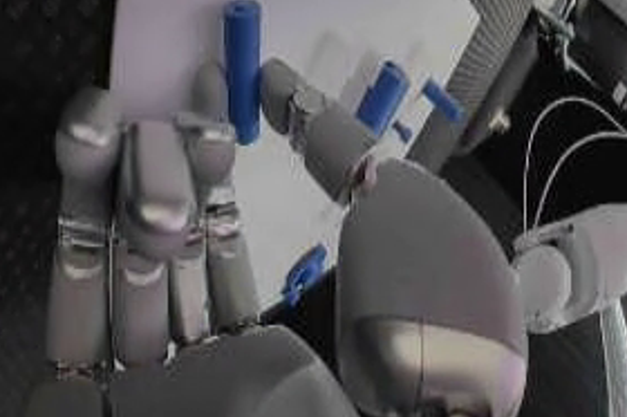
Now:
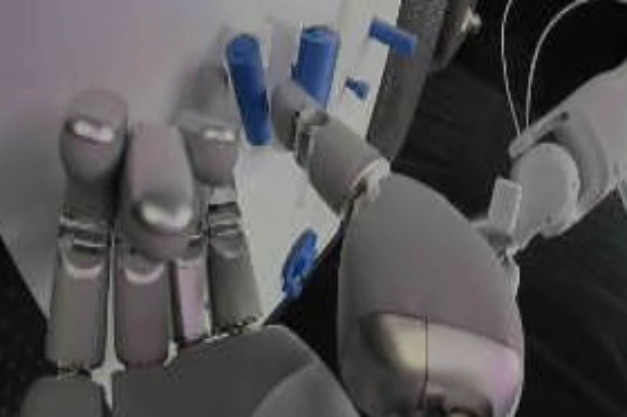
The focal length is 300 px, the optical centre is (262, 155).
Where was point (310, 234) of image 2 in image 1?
[320, 248]
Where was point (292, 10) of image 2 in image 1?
[374, 39]
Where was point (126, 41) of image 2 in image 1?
[261, 0]
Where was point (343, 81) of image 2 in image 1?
[393, 122]
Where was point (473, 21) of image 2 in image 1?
[502, 121]
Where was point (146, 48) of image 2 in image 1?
[272, 14]
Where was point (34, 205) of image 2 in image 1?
[139, 98]
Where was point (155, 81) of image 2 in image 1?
[268, 45]
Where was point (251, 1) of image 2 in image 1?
[351, 17]
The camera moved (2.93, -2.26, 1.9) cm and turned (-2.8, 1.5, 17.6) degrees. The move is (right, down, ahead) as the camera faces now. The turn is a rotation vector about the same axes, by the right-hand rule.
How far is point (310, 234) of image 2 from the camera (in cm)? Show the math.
Match in image 1: (320, 248)
Lens distortion: too large to triangulate
Depth by eye ≈ 34.4 cm
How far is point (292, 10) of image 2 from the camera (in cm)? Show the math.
Match in image 1: (374, 39)
Lens distortion: too large to triangulate
Depth by eye ≈ 16.5 cm
